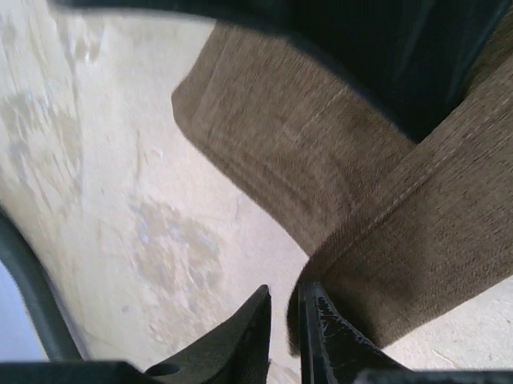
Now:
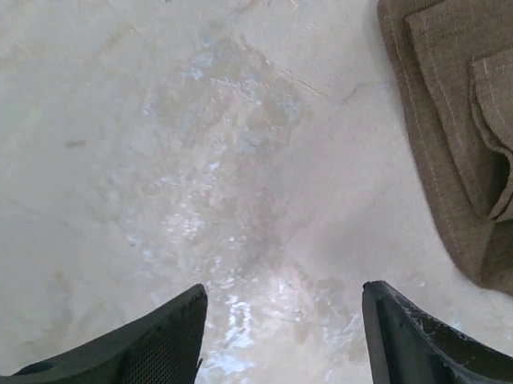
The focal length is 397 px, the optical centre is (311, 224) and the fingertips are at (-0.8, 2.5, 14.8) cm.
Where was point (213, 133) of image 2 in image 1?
[178, 279]
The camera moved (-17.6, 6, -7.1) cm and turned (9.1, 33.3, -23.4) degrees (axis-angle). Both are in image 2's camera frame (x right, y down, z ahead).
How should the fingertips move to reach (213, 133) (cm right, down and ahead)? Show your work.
In image 1: (178, 279)
Lens distortion: small
With the camera's turn undone = (178, 279) rotated by (-9.1, -33.3, 23.4) degrees = (-238, 235)
Parallax in x = -238 − 213 = -451 px
Pixels from centre = -238 − 311 = -549 px
Depth = (focal length × move right − pixels from centre × move ahead) / parallax = (397 × (-17.6) − (-549) × (-7.1)) / (-451) = (-6987.2 − 3897.9) / (-451) = -10885.1 / (-451) = 24.1 cm
Right of the camera = (x − centre x) × depth / focal length = (213 − 311) × 24.1 / 397 = -5.9 cm
Down from the camera = (y − centre y) × depth / focal length = (133 − 224) × 24.1 / 397 = -5.5 cm
From the fingertips = (right, down, depth) − fingertips = (-5.9, -5.5, 24.1) − (-0.8, 2.5, 14.8) = (-5.1, -8.0, 9.3) cm
Between the fingers? no
